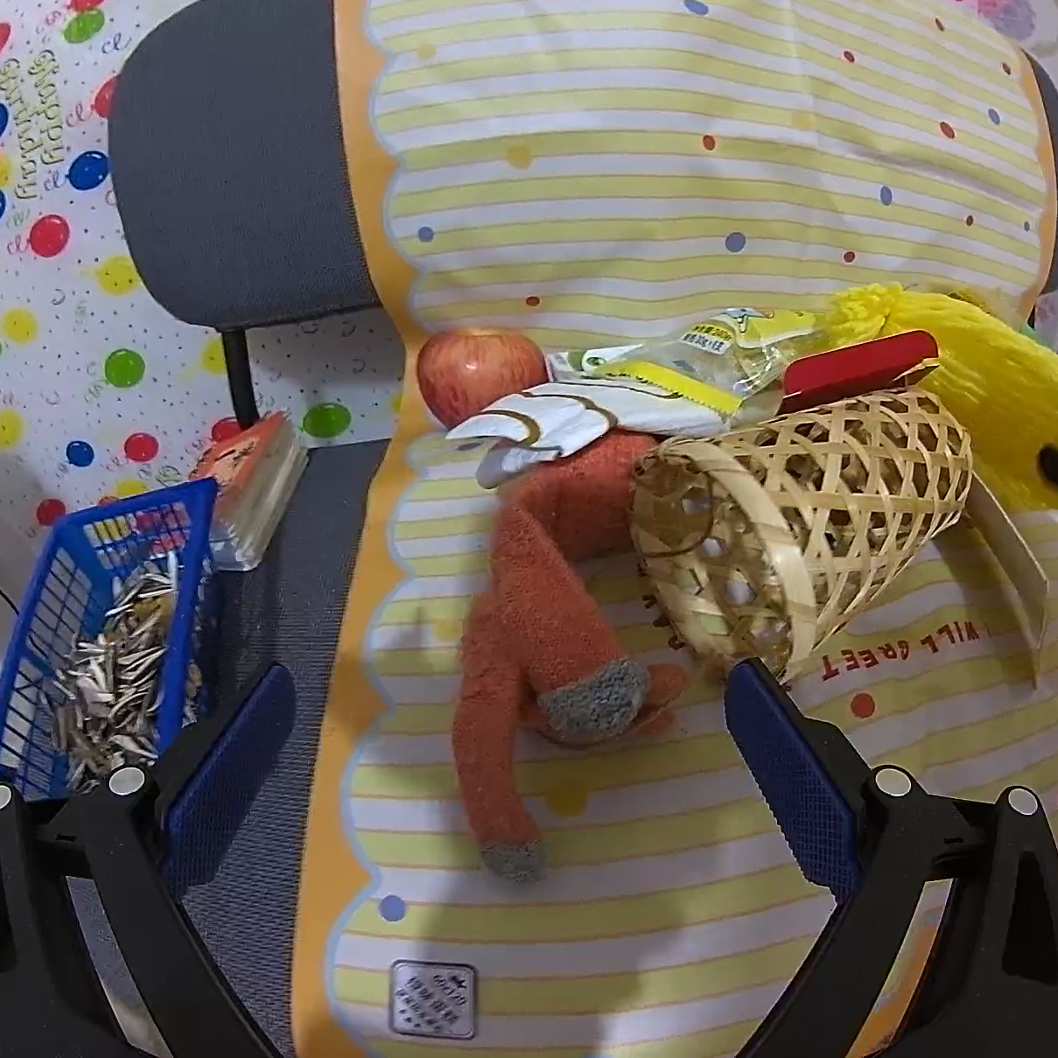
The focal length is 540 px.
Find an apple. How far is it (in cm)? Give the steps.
Position in the image: (466, 368)
Edge pixels: (421, 391), (528, 338)
Span in the image = sqrt((528 - 421)**2 + (391 - 338)**2) = 119 px
Real span ~ 7.2 cm
Depth = focal length * real span / span in the image = 540 * 7.2 / 119 = 32.7 cm
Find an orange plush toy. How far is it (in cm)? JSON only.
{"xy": [544, 661], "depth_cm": 14.5}
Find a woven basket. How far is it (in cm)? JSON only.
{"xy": [767, 530], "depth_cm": 12.7}
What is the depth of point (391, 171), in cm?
26.1
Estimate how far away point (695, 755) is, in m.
0.17
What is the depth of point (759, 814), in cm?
14.5
